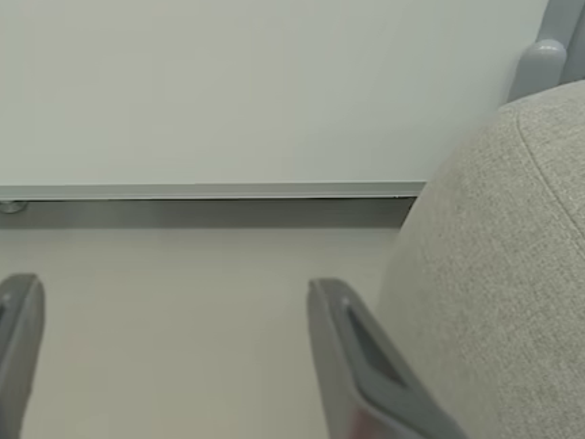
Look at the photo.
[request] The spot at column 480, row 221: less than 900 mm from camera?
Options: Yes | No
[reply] Yes
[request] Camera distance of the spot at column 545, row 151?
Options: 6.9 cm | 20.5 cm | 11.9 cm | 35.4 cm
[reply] 35.4 cm
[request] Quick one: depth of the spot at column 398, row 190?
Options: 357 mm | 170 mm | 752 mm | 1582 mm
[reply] 752 mm
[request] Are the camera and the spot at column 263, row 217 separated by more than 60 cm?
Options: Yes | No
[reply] Yes
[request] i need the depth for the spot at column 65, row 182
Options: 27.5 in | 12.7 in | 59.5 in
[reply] 27.5 in
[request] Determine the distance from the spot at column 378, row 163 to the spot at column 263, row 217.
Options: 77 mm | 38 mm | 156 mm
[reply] 156 mm
